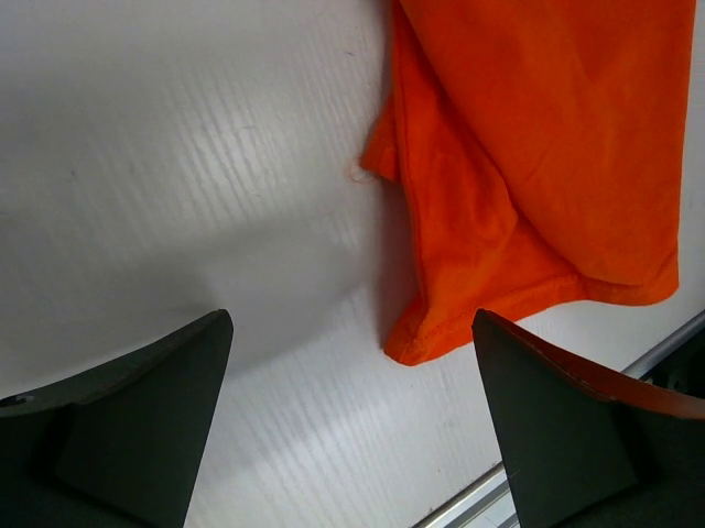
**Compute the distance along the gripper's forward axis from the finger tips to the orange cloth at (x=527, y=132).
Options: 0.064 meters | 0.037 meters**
0.064 meters

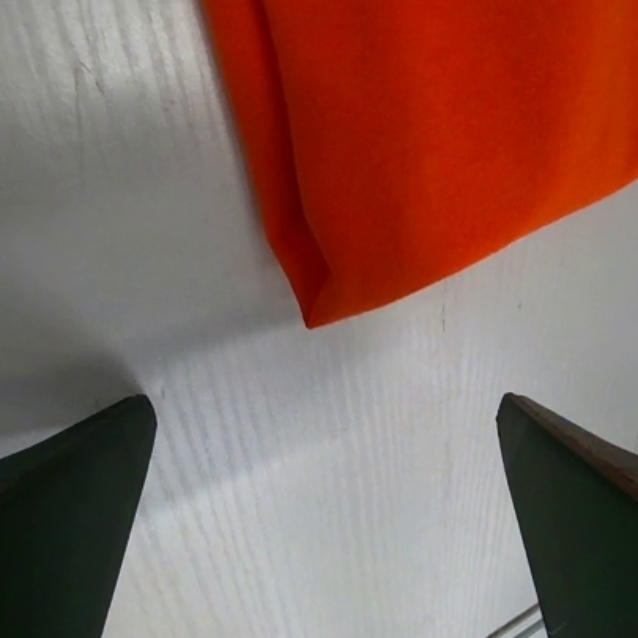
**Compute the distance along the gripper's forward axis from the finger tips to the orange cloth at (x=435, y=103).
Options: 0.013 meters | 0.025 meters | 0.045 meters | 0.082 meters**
0.045 meters

